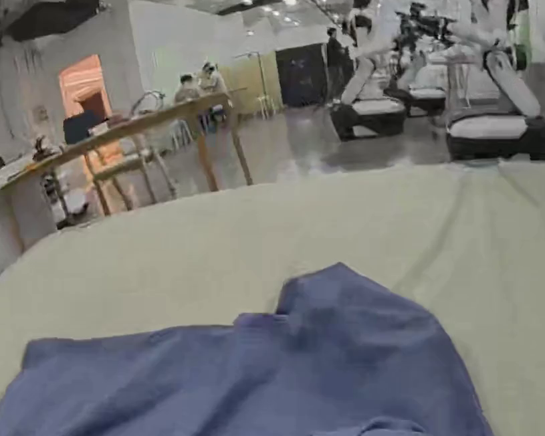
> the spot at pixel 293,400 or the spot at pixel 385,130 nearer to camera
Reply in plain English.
Measured from the camera, the closer of the spot at pixel 293,400 and the spot at pixel 385,130 is the spot at pixel 293,400.
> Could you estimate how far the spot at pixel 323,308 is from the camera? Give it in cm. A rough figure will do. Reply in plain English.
The distance from the camera to the spot at pixel 323,308 comes out to 34 cm.
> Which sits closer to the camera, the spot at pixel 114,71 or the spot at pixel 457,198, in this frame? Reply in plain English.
Comparing how far the spot at pixel 114,71 and the spot at pixel 457,198 are from the camera, the nearer is the spot at pixel 457,198.
